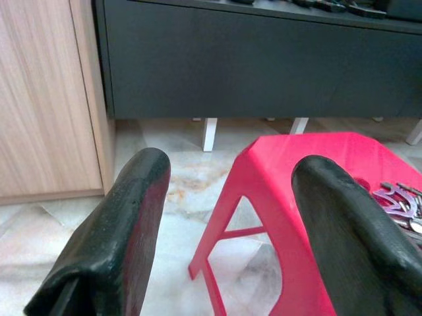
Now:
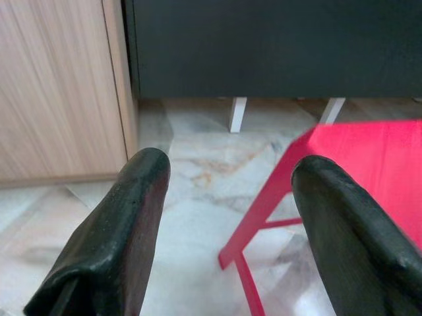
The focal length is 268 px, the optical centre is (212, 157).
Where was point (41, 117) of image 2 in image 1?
[16, 135]
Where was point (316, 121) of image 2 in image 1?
hidden
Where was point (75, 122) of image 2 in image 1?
[49, 140]
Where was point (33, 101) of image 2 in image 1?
[9, 121]
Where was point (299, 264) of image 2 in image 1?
[267, 272]
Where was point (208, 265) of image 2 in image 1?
[178, 276]
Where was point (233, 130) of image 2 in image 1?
[205, 149]
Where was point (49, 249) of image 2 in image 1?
[19, 265]
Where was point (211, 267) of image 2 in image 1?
[181, 278]
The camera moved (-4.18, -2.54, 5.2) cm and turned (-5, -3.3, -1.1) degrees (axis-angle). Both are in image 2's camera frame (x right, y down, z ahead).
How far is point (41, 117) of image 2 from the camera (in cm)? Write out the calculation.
Match in image 1: (16, 135)
Lens distortion: small
With the camera's turn undone = (16, 135) rotated by (5, 3.3, 1.1) degrees = (37, 109)
Disparity in y = 109 − 117 = -8 px, too small to triangulate
Depth by eye ≈ 57.4 cm
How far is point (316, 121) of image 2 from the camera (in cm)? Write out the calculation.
Match in image 1: hidden, so can't triangulate
Depth by eye ≈ 121.8 cm
